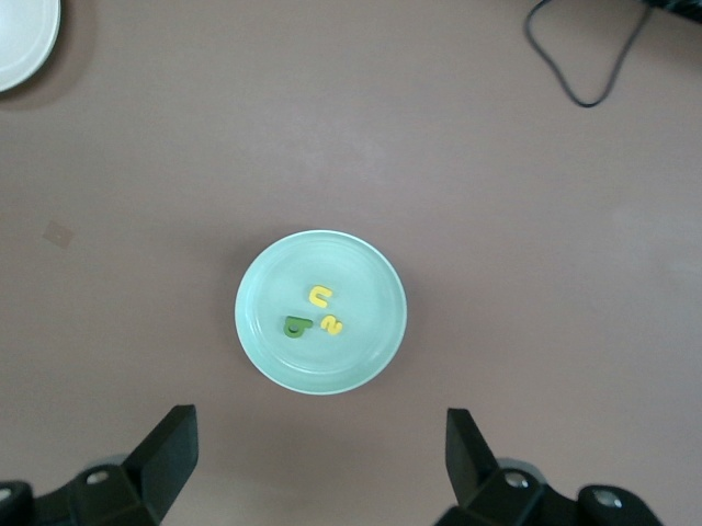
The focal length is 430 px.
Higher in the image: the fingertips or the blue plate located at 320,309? the blue plate located at 320,309
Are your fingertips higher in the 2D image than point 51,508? yes
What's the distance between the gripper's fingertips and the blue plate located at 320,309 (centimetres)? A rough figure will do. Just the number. 35
